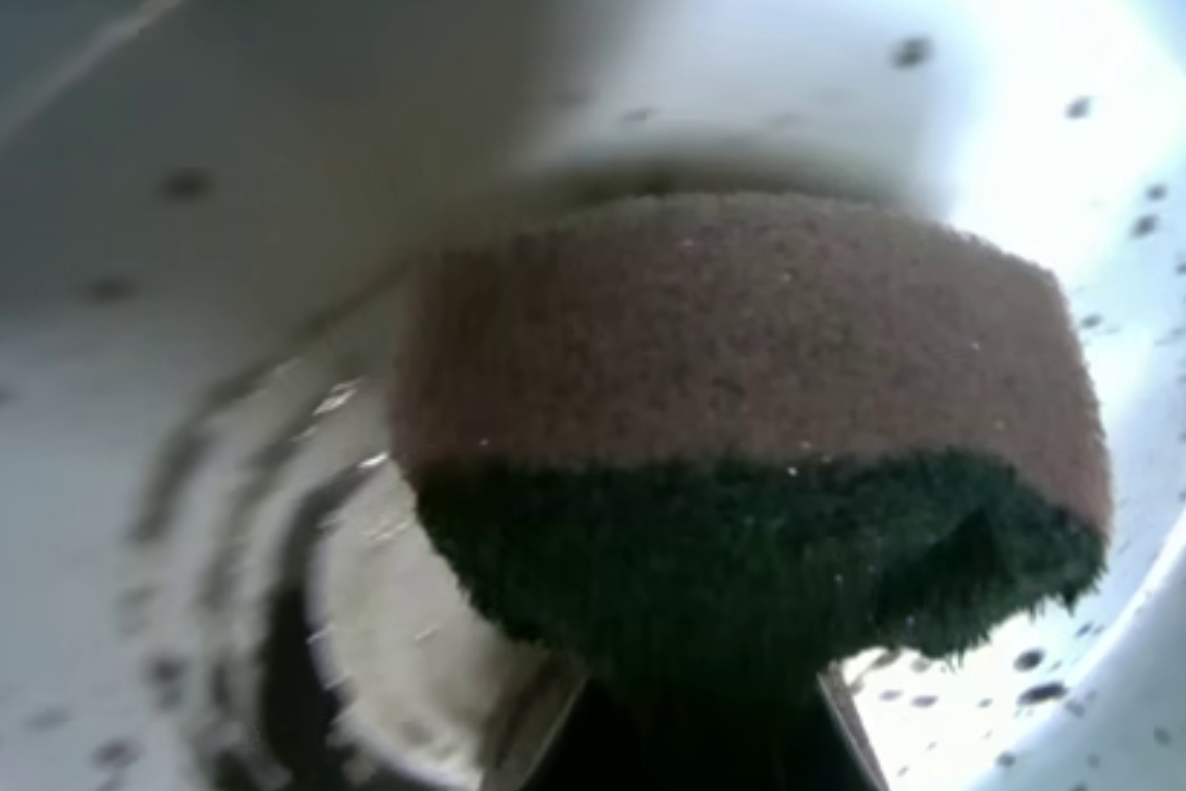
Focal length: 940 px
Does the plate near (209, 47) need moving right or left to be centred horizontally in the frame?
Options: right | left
right
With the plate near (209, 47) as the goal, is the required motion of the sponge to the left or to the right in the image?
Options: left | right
left
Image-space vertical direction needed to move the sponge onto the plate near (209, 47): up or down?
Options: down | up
up
